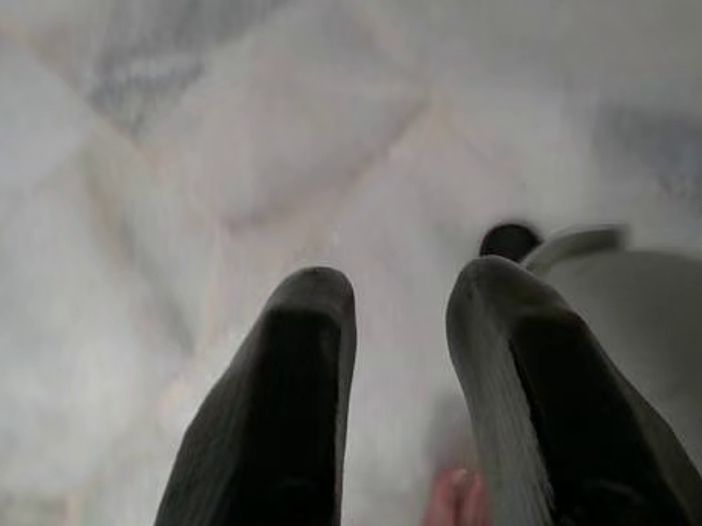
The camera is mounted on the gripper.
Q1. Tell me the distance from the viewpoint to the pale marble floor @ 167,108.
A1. about 0.681 m

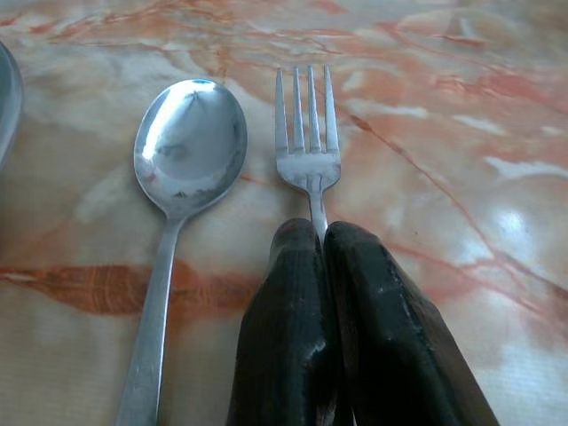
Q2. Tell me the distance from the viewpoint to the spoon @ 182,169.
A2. about 0.134 m

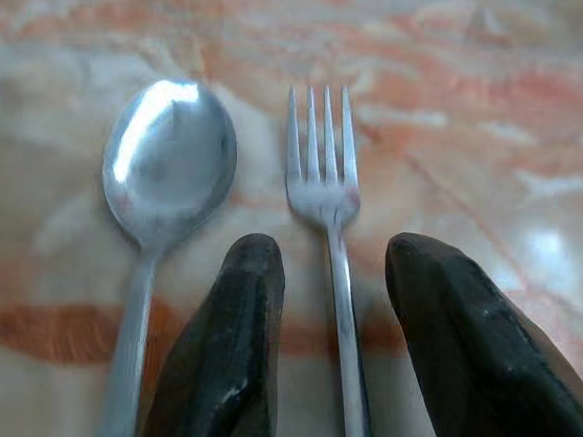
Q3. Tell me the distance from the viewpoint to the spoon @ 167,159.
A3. about 0.139 m

